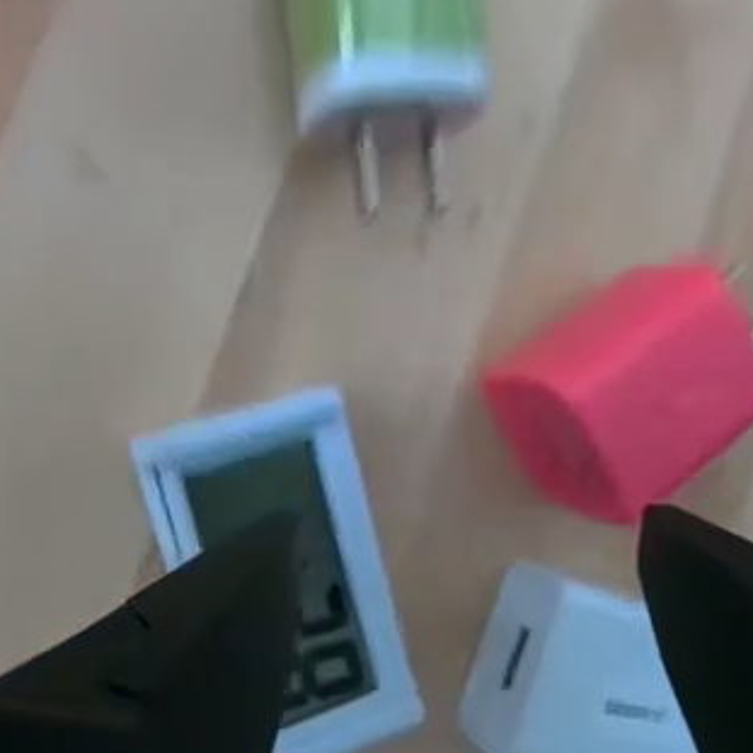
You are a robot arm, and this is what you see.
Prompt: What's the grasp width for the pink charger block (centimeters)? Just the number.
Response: 4.9

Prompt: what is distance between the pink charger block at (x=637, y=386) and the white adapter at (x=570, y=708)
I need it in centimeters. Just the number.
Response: 5.8

